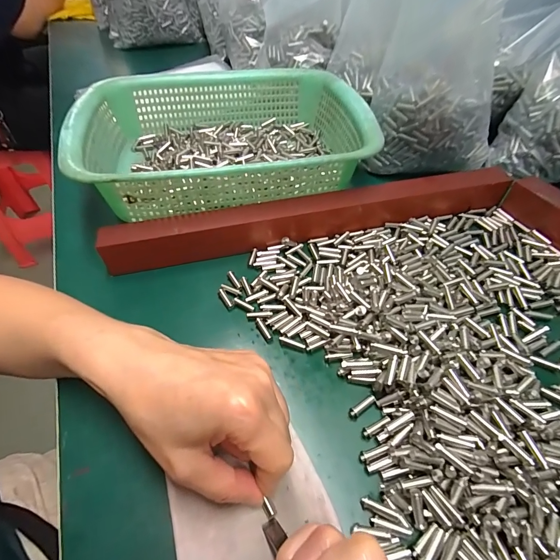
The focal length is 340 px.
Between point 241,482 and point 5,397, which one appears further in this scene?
point 5,397

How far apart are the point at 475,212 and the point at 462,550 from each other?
0.301 metres

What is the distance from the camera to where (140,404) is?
0.171 m

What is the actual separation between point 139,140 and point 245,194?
19.9 cm

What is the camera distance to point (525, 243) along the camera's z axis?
321mm

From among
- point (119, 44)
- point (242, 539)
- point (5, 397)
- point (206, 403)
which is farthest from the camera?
point (119, 44)

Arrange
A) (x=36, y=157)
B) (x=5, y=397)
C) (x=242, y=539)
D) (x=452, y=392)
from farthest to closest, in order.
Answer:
(x=36, y=157)
(x=5, y=397)
(x=452, y=392)
(x=242, y=539)

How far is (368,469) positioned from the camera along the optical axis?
8.06 inches

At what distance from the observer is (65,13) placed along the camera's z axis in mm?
834

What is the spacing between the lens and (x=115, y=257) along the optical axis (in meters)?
0.292

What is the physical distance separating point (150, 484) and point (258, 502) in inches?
2.64

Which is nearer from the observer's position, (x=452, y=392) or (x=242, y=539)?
(x=242, y=539)

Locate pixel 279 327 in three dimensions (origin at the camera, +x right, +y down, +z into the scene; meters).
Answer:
(-0.001, 0.038, 0.268)

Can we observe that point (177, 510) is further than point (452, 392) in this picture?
No

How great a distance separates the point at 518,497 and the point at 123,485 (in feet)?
0.747

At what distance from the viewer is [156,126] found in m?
0.437

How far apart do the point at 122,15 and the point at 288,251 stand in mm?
658

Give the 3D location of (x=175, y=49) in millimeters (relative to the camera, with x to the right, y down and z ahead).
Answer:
(-221, -490, 715)

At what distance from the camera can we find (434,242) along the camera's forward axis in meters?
0.327

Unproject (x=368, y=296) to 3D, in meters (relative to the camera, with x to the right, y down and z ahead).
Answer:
(0.070, 0.013, 0.268)

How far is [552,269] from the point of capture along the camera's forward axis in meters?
0.300

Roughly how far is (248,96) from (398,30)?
0.187 metres

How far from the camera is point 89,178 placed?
10.63 inches
